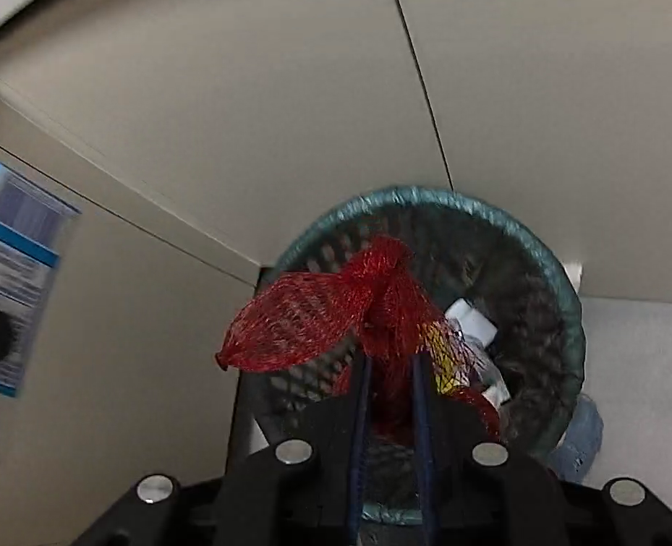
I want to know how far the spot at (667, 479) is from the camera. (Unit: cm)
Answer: 59.2
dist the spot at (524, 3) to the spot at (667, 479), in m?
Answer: 0.845
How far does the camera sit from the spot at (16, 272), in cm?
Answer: 41.5
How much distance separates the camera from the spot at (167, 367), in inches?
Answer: 26.5
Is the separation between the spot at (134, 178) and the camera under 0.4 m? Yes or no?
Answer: no
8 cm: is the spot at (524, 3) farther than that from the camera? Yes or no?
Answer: yes
